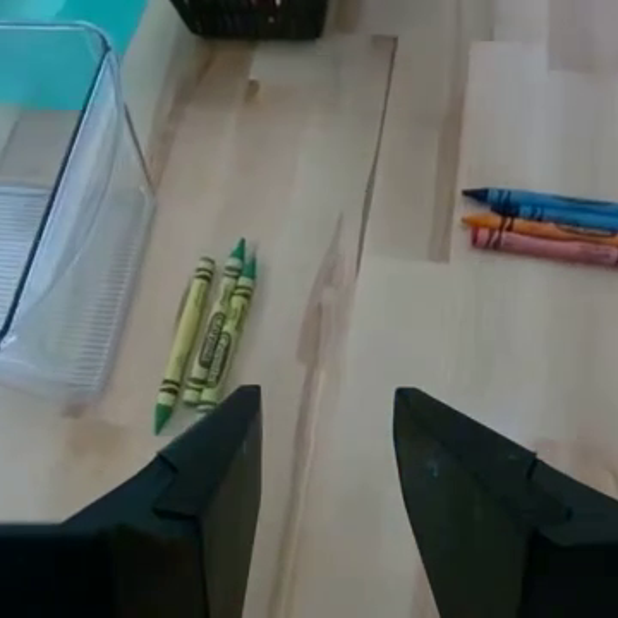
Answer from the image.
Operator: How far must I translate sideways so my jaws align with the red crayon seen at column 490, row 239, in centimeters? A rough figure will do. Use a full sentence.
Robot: I need to move sideways to line up with the red crayon seen at column 490, row 239, and the move is 9 cm to the right.
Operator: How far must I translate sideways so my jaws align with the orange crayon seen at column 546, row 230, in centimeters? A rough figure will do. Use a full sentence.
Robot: I need to move sideways to line up with the orange crayon seen at column 546, row 230, and the move is 12 cm to the right.
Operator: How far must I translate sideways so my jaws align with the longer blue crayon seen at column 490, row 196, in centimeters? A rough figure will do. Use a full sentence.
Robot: I need to move sideways to line up with the longer blue crayon seen at column 490, row 196, and the move is 10 cm to the right.
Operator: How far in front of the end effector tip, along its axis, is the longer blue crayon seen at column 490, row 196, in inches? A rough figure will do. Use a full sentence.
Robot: The axial distance from the jaws to the longer blue crayon seen at column 490, row 196 is 8 in.
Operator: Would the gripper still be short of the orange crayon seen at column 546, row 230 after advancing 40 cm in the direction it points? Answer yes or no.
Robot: no
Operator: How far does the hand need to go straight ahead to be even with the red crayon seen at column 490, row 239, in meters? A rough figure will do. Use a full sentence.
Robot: The forward offset of the red crayon seen at column 490, row 239 from the gripper's fingertips along the gripper's pointing direction is 0.18 m.
